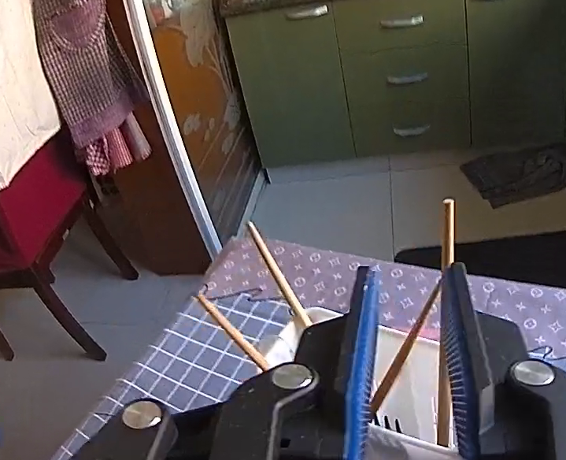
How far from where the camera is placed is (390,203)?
1.789 metres

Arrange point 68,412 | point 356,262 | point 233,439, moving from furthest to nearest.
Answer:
point 68,412 > point 356,262 > point 233,439

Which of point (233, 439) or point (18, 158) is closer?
point (233, 439)

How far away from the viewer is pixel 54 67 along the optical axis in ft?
3.807

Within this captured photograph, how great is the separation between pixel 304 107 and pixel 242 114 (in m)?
0.254

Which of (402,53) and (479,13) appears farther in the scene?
(402,53)

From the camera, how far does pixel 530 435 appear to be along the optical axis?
6.7 centimetres

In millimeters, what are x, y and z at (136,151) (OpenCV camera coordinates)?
(-445, -218, 1397)

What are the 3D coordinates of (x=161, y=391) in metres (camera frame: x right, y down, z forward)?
(-0.132, 0.167, 0.478)

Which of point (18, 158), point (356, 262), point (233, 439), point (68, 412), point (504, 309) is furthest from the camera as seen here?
point (68, 412)

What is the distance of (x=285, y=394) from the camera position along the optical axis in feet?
0.262

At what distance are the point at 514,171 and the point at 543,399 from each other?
1.854 meters

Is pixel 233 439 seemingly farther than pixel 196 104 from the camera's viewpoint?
No

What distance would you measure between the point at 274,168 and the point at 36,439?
4.633 ft

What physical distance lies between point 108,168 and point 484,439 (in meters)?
1.501

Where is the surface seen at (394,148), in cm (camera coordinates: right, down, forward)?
(44.0, -32.2, 186.7)

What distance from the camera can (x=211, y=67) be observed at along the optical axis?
1597 mm

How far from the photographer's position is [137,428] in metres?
0.075

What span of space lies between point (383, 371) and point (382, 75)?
1.549 metres

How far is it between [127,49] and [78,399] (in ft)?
3.419

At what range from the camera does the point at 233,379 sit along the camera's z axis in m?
0.469

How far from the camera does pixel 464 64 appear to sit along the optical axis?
1576 millimetres

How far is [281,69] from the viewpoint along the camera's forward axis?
172.5 cm
